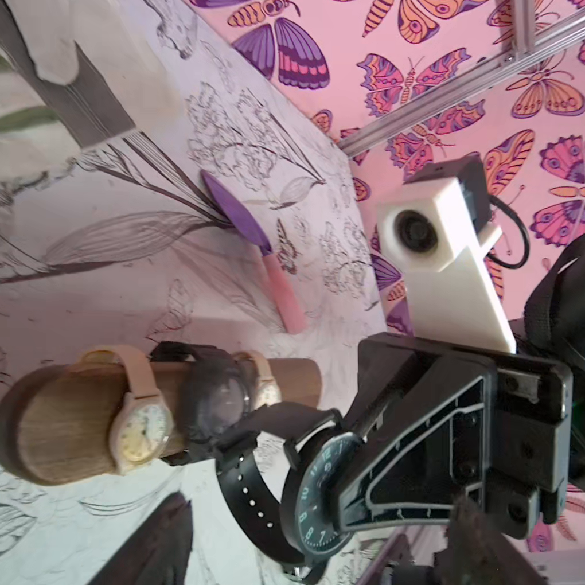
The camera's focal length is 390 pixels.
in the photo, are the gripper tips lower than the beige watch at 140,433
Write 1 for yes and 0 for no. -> 1
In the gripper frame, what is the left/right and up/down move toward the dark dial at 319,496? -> 0.1 centimetres to the left, 2.8 centimetres down
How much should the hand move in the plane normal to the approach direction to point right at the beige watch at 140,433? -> 9.1 centimetres to the left, 5.6 centimetres down
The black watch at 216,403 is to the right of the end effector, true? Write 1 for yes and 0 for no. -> 0
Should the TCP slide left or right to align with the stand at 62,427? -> left
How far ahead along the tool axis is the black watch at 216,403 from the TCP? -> around 11.5 centimetres
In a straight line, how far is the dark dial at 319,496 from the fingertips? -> around 3.9 centimetres
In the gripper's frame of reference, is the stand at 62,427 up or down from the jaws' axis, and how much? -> 3.6 centimetres down
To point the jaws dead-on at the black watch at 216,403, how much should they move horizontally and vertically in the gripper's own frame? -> 6.3 centimetres to the left, 6.7 centimetres down
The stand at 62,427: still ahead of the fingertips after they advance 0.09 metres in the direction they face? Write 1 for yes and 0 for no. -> 0
